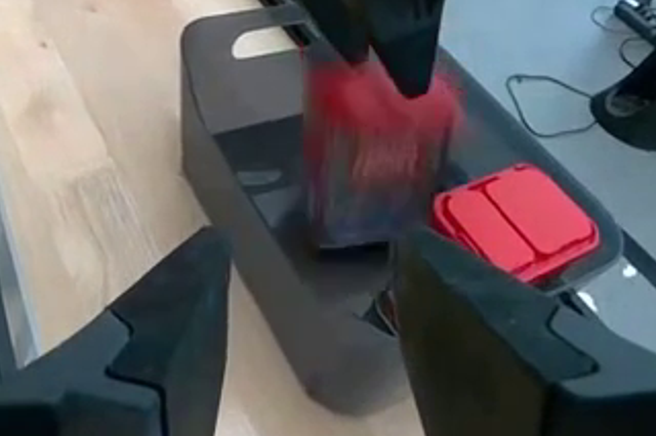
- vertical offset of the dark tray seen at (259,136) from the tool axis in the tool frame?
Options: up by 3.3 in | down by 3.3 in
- down by 3.3 in
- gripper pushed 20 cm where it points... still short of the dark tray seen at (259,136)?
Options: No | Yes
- Yes
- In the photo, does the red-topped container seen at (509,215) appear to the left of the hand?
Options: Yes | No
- No
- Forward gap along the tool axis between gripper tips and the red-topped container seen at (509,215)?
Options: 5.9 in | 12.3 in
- 5.9 in
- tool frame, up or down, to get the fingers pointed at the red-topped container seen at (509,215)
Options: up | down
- down
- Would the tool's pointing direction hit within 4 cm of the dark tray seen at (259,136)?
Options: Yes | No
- No
